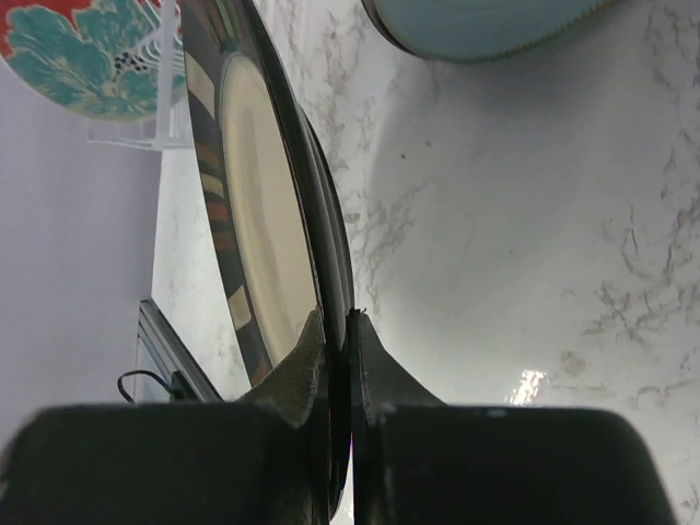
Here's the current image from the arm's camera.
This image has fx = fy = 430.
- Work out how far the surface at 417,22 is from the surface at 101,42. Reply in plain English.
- Roughly 40.0 cm in a straight line.
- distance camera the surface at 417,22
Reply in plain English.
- Roughly 24.3 cm.
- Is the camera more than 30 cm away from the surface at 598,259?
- no
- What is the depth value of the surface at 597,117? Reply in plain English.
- Depth: 20.7 cm.
